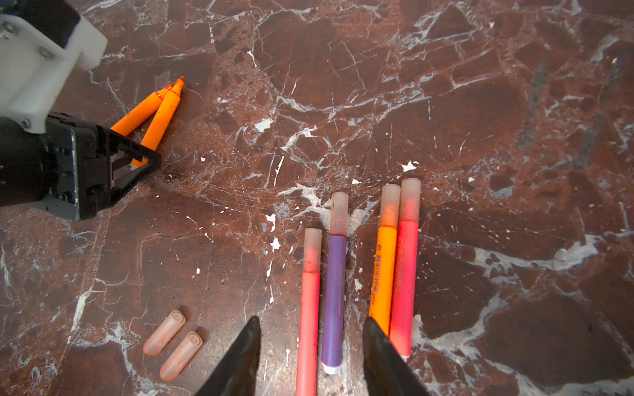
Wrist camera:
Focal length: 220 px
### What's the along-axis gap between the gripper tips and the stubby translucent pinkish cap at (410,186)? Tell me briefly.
11.3 centimetres in the pointing direction.

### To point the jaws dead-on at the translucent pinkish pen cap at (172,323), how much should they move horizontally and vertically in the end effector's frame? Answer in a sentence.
The in-plane displacement from the gripper axis to the translucent pinkish pen cap at (172,323) amounts to 12.3 centimetres left and 9.9 centimetres down.

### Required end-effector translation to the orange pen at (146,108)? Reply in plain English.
To get to the orange pen at (146,108): 19.6 centimetres left, 5.9 centimetres up and 23.3 centimetres forward.

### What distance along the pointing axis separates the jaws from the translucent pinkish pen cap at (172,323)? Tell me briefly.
7.4 centimetres from the fingertips.

